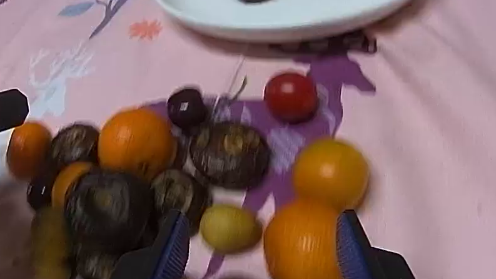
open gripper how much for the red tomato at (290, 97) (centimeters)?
That'd be about 3.3 centimeters.
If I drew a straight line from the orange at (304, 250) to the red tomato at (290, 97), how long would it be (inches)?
I'd say 4.0 inches.
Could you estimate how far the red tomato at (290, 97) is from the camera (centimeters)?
Close to 22.2 centimeters.
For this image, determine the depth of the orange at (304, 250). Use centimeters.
About 14.2 centimeters.
